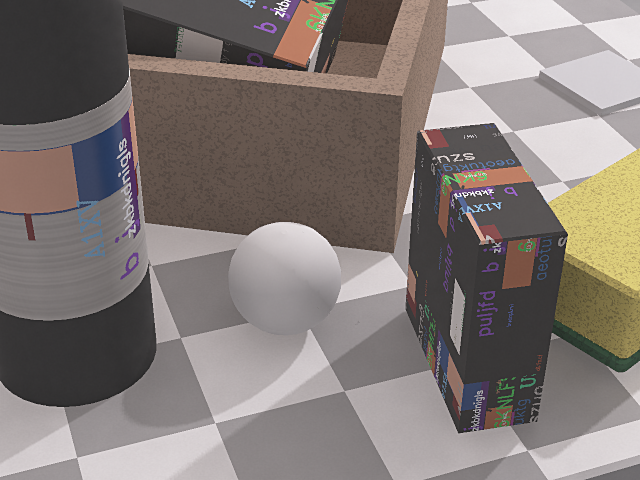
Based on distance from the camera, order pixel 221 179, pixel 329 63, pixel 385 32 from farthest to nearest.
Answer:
pixel 385 32
pixel 329 63
pixel 221 179

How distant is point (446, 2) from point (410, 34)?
5.65 inches

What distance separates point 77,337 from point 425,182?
0.13 meters

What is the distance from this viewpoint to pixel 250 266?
0.41m

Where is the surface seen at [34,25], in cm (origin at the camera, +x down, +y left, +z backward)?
(-6.1, 8.1, -32.4)

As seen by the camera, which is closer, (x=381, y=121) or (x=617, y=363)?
(x=617, y=363)

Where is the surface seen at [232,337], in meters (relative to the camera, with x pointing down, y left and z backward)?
(0.037, 0.033, -0.437)

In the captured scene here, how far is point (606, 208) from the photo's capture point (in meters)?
0.44

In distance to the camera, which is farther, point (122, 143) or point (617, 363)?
point (617, 363)

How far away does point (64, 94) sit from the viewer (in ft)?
1.10

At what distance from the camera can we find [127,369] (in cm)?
40.9

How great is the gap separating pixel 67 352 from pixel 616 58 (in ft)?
1.20

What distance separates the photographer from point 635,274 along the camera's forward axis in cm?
40.8

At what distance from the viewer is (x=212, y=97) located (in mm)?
455

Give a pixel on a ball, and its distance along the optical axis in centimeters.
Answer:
[284,278], 41.0 centimeters

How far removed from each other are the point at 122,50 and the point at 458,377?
0.507 feet

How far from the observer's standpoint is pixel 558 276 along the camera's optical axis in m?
0.36

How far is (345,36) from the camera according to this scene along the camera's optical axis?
0.64m
